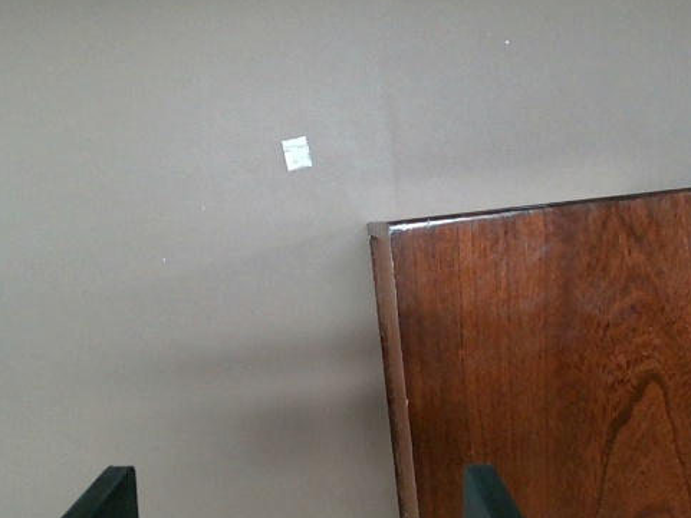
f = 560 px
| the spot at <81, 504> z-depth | 12.7 cm |
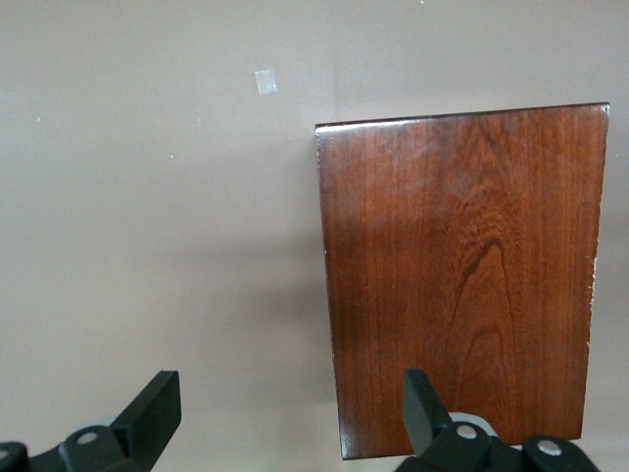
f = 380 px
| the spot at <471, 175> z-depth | 33.8 cm |
